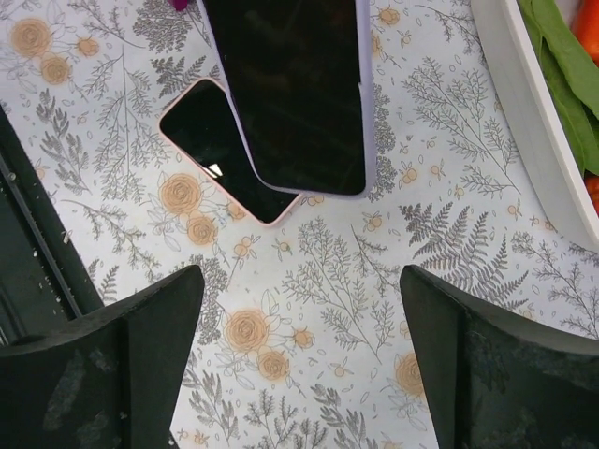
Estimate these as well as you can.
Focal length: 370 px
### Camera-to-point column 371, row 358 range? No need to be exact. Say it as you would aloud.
Thirty-six centimetres

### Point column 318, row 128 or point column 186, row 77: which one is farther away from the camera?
Point column 186, row 77

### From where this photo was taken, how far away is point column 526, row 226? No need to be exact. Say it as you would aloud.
Thirty-seven centimetres

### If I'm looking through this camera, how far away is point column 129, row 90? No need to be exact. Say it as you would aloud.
Thirty-six centimetres

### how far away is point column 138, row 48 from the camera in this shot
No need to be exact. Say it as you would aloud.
Thirty-six centimetres

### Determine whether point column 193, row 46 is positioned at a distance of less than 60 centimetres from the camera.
Yes

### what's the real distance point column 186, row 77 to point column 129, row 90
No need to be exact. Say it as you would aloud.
Six centimetres

